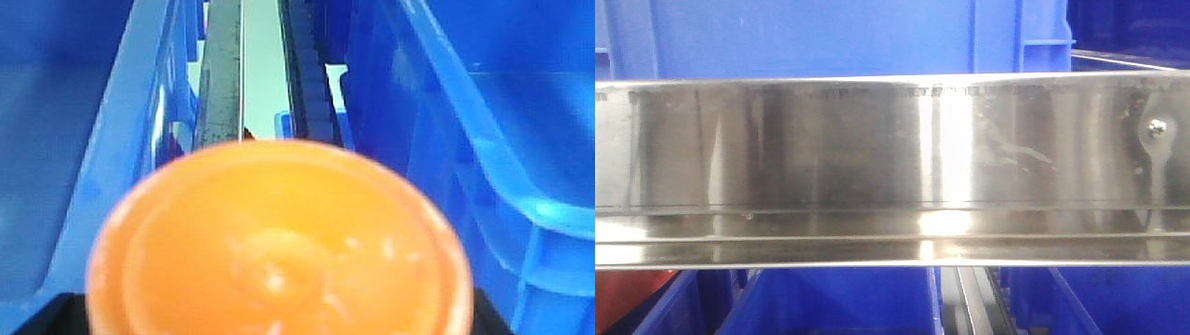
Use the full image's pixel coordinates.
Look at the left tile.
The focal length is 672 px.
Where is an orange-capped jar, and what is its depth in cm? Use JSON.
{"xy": [281, 282], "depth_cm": 8.2}
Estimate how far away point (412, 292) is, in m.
0.08
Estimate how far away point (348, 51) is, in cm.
57.5
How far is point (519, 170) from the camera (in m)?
0.23
